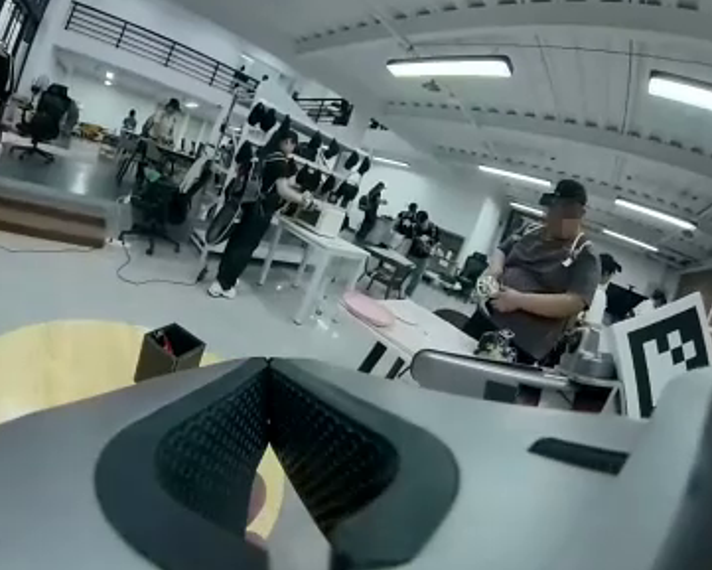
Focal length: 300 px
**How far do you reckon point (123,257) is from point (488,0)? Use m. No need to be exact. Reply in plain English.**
Taking depth into account, point (123,257) and point (488,0) are 3.67 m apart.

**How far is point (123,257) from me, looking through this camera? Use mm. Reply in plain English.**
Point (123,257) lies at roughly 2132 mm from the camera.

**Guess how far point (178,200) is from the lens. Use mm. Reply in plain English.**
The distance from the camera to point (178,200) is 2584 mm.

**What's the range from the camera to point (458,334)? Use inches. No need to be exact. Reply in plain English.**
Point (458,334) sits 62 in from the camera.

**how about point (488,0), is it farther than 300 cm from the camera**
no

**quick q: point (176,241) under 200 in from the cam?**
yes

